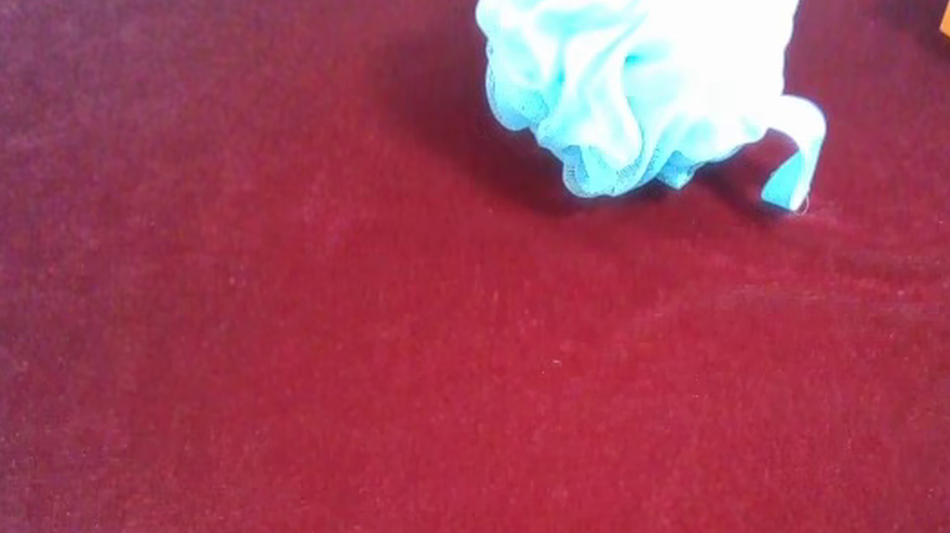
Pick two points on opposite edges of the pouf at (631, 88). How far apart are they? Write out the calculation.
Actual size ≈ 12.6 cm
Opposite edges: (486, 88), (782, 88)
Size in pixels = 782 - 486 = 296 px
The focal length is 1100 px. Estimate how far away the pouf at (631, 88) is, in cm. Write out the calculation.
Distance from the camera = focal length · actual size / size in pixels = 1100 · 12.6 / 296 = 46.8 cm
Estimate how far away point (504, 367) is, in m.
0.445
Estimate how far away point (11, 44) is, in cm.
54.8
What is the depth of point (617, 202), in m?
0.498
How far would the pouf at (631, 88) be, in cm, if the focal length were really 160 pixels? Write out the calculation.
Distance from the camera = focal length · actual size / size in pixels = 160 · 12.6 / 296 = 6.8 cm
